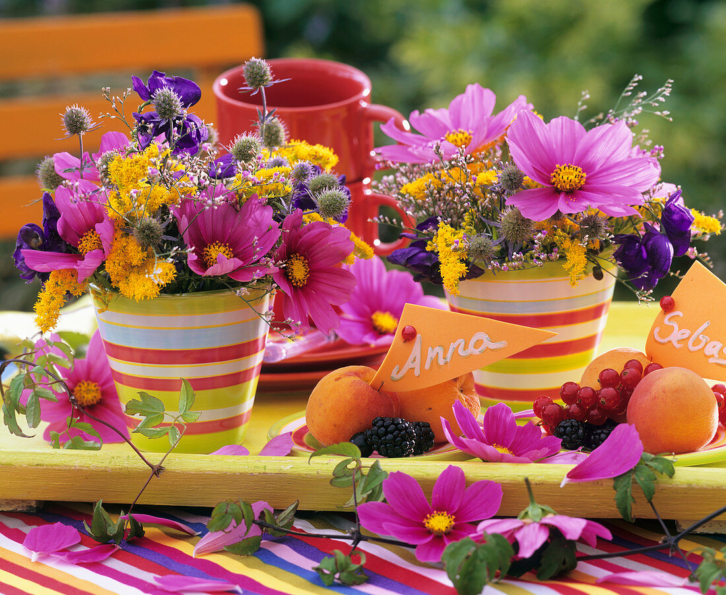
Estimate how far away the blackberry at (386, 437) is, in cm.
122.9
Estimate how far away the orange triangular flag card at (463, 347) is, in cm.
124.8
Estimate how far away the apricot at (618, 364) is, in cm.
125.8
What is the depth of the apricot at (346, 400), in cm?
123.6
